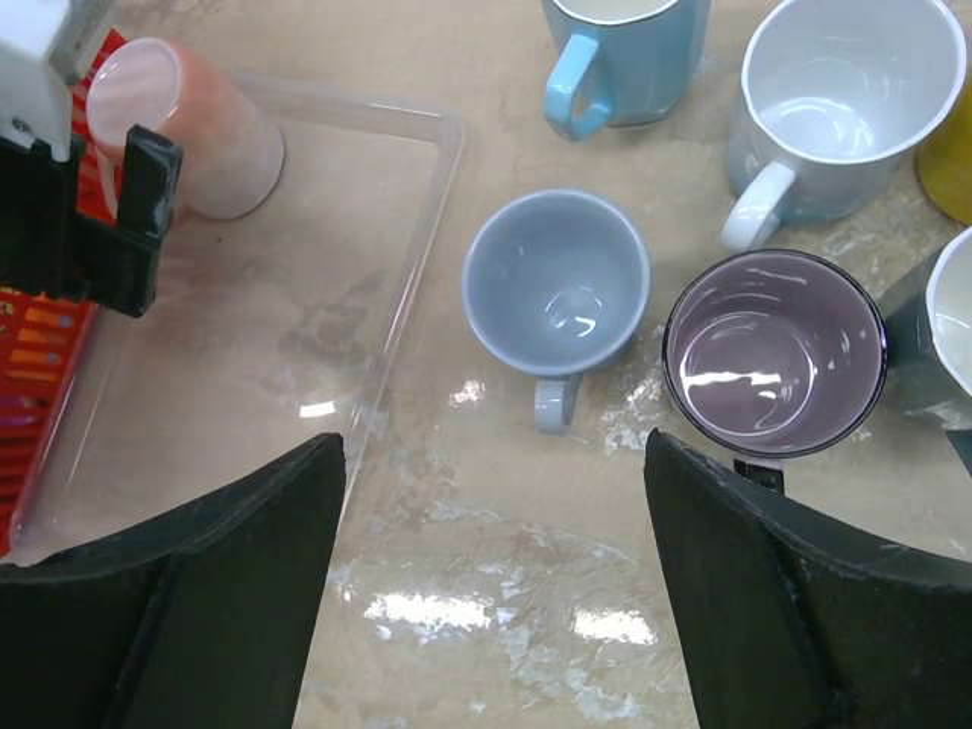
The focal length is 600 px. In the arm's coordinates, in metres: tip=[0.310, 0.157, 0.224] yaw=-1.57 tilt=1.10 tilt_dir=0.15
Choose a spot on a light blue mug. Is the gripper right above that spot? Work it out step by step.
Light blue mug: at (629, 52)
Where the gripper would land: (595, 474)
Error right in the image ≈ 0.034 m
Error up in the image ≈ 0.192 m
Image right, in the arm's axes = (cos(yaw), sin(yaw)) = (cos(-1.57), sin(-1.57)) = (0.001, -1.000)
Image up, in the arm's axes = (-sin(yaw), cos(yaw)) = (1.000, 0.001)
Move = error right × image right + error up × image up = 0.034 × (0.001, -1.000) + 0.192 × (1.000, 0.001) = (0.192, -0.034) m
Target = tip + move = (0.310, 0.157) + (0.192, -0.034) = (0.502, 0.123) m
Length of the move = √(0.192² + (-0.034)²) = 0.195 m
Lined up (within 0.02 m)? 0.195 ≥ 0.02, so no
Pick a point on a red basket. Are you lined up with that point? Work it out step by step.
Red basket: at (41, 330)
Where the gripper would land: (595, 474)
Error right in the image ≈ -0.368 m
Error up in the image ≈ 0.097 m
Image right, in the arm's axes = (cos(yaw), sin(yaw)) = (cos(-1.57), sin(-1.57)) = (0.001, -1.000)
Image up, in the arm's axes = (-sin(yaw), cos(yaw)) = (1.000, 0.001)
Move = error right × image right + error up × image up = -0.368 × (0.001, -1.000) + 0.097 × (1.000, 0.001) = (0.097, 0.368) m
Target = tip + move = (0.310, 0.157) + (0.097, 0.368) = (0.407, 0.525) m
Length of the move = √(0.097² + 0.368²) = 0.381 m
Lined up (within 0.02 m)? 0.381 ≥ 0.02, so no
